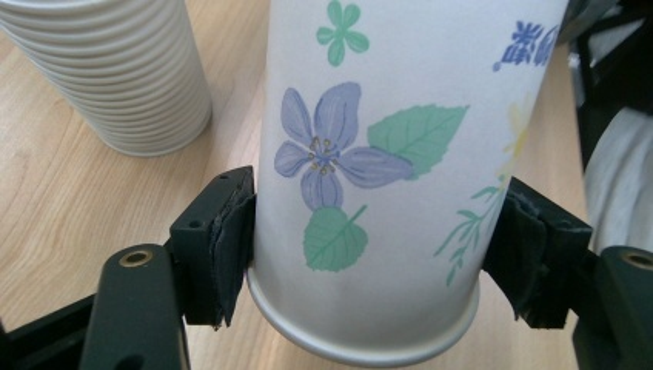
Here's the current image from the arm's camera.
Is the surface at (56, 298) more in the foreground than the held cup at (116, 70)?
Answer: No.
